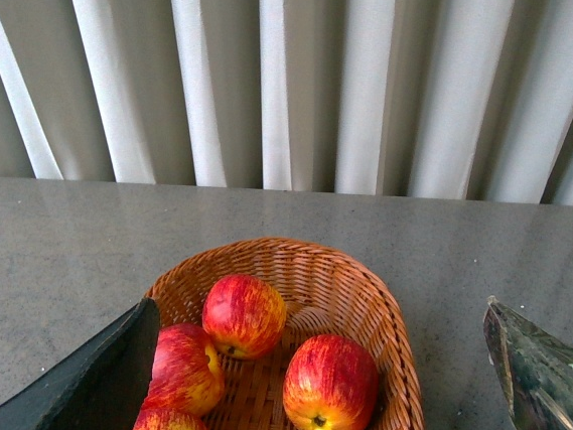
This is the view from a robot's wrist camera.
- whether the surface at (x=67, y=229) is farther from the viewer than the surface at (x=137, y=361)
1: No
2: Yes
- 2: Yes
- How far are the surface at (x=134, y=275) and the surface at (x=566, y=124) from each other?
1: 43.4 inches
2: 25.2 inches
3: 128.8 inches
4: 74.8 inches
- 2: 25.2 inches
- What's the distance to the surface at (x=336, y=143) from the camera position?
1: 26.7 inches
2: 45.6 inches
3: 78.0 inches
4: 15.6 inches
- 1: 26.7 inches
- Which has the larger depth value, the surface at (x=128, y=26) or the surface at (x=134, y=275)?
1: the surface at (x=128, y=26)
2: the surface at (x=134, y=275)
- 1: the surface at (x=128, y=26)
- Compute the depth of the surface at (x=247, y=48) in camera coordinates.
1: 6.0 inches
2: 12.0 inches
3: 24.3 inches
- 3: 24.3 inches
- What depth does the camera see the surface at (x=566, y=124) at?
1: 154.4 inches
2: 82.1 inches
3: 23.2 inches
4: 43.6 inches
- 3: 23.2 inches
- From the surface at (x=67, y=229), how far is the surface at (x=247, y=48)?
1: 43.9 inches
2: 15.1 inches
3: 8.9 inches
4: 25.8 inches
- 2: 15.1 inches
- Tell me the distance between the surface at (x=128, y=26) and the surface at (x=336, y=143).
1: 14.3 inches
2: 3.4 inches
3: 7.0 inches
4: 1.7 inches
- 1: 14.3 inches
